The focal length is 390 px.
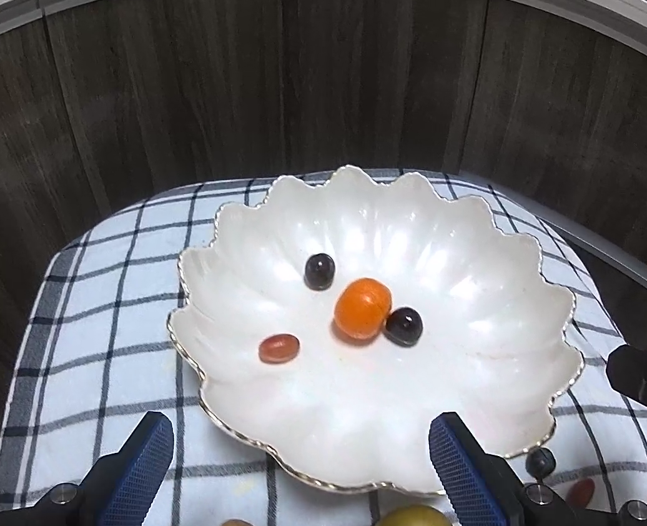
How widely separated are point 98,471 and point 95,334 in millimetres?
251

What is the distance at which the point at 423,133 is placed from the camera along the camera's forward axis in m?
0.630

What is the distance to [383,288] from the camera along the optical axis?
0.271 m

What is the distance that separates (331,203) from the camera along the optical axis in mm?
348

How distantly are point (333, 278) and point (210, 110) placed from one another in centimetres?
45.2

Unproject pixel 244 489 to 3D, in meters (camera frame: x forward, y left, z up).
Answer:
(0.200, 0.047, -0.136)

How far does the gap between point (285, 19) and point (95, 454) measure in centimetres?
75.2

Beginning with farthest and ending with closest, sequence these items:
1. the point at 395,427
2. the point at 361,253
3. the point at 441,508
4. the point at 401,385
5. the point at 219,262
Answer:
the point at 361,253, the point at 219,262, the point at 401,385, the point at 395,427, the point at 441,508

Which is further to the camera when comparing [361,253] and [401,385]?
[361,253]

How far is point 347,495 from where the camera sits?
0.202m

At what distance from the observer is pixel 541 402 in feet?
0.648

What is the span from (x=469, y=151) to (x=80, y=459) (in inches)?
25.83

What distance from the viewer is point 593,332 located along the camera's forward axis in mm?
299

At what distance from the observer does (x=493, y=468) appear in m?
0.077

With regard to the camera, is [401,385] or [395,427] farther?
[401,385]

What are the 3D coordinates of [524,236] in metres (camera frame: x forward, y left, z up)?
(0.296, -0.171, 0.027)

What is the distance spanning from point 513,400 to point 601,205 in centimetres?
45.0

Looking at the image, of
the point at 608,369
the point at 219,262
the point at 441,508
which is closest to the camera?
the point at 608,369

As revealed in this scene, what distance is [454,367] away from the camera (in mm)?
268

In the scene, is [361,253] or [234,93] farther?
[234,93]

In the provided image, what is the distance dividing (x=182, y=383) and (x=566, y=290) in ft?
0.964

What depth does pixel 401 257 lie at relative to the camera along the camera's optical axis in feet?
1.143

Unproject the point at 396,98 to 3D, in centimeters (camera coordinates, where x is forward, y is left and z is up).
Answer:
(62.0, -12.9, 28.9)
